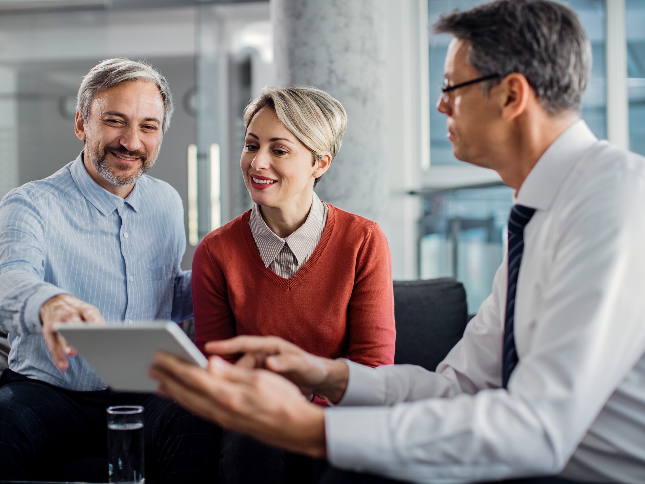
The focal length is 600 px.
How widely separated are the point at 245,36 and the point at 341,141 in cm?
341

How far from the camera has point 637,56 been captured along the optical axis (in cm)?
464

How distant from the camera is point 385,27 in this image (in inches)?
98.5

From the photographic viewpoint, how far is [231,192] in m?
4.80

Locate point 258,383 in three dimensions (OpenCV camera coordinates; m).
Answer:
(-0.08, 0.18, 0.78)

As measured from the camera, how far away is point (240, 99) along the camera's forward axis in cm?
501

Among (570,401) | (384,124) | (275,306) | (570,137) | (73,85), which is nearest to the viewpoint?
(570,401)

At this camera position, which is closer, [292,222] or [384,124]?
[292,222]

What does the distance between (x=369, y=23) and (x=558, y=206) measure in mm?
1703

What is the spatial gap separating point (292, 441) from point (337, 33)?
6.23 feet

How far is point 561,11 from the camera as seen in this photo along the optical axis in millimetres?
972

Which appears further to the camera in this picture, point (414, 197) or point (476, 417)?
point (414, 197)

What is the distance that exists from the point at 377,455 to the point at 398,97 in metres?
3.90

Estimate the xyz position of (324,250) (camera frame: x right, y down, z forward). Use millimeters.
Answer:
(6, 22, 1635)

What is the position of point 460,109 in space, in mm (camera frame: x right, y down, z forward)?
(244, -233, 1064)

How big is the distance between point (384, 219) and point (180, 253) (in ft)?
3.17

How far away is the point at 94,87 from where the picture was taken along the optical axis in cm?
171

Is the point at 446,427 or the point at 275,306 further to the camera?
the point at 275,306

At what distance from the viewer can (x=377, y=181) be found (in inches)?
97.0

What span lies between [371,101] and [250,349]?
1.62 metres

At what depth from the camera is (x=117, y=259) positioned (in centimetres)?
171

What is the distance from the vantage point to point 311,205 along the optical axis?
1.73 metres

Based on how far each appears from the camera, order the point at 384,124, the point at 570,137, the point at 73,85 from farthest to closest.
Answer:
1. the point at 73,85
2. the point at 384,124
3. the point at 570,137
